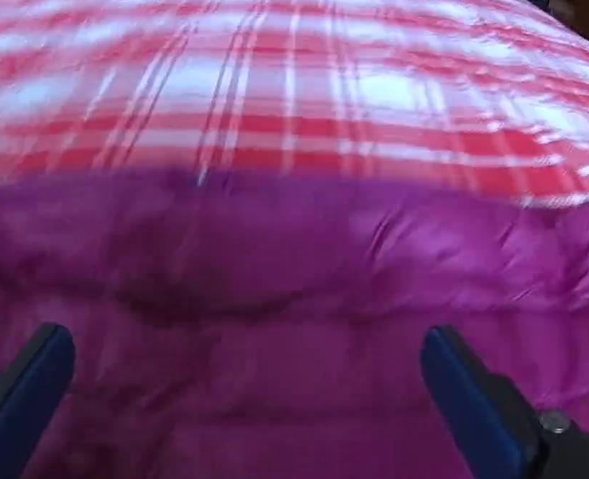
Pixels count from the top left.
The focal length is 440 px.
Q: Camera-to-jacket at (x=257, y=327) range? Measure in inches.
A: 6.6 inches.
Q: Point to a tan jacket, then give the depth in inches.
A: The camera can't see the tan jacket from here.
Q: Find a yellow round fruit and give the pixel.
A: I can't tell, because I don't see any yellow round fruit.
